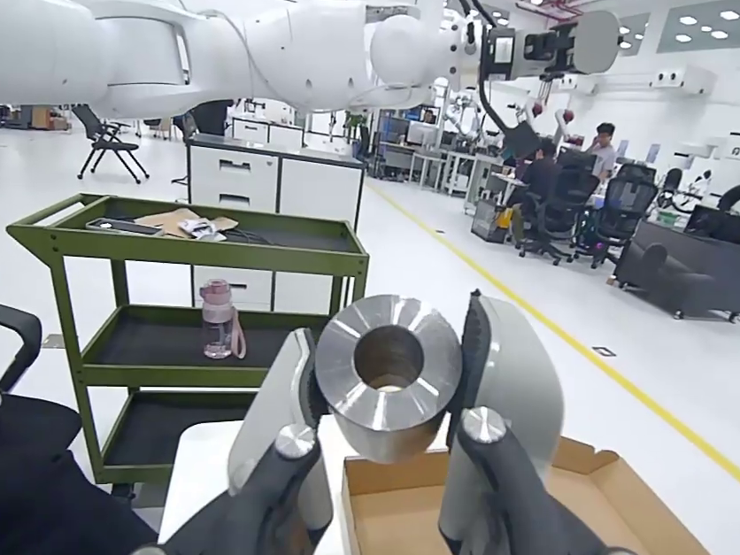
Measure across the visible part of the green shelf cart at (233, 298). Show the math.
True span ≈ 70.1 cm
Endpoints: (68, 357), (364, 252)
Apparent span = sqrt((364 - 68)^2 + (357 - 252)^2) = 314 px
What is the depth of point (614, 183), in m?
4.306
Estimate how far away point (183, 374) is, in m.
1.006
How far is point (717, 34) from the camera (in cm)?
529.5
